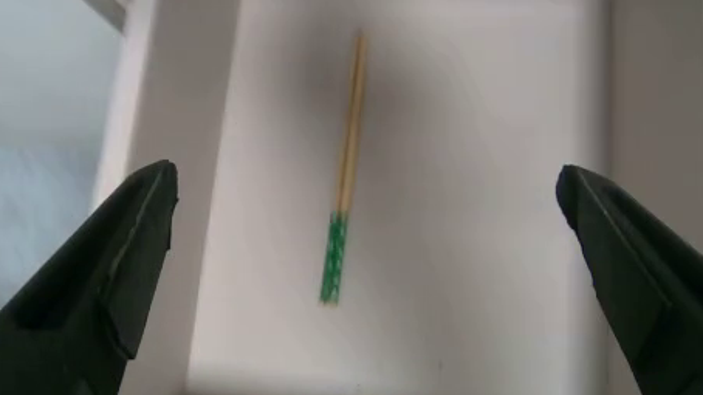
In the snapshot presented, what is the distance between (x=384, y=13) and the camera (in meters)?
0.433

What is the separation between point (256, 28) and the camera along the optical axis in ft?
1.449

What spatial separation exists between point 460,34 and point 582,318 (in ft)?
0.806

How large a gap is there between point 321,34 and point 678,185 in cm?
29.1

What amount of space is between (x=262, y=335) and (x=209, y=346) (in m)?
0.045

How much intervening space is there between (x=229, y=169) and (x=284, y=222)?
0.066 metres

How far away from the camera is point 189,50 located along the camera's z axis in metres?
0.363

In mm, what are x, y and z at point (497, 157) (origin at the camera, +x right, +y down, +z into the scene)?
(117, -33, 410)

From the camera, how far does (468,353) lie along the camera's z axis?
0.397 meters

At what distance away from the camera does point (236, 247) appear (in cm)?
42.4

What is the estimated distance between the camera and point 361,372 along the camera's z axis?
403 millimetres

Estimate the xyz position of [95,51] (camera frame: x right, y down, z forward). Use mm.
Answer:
(-199, -113, 380)

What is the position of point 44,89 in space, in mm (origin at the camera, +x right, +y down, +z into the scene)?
(-300, -106, 476)

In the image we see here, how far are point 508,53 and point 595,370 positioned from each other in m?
0.256

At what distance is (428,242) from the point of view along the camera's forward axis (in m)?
0.410

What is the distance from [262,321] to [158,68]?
21.4cm

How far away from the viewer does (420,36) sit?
1.400ft

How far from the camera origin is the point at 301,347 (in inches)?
16.18
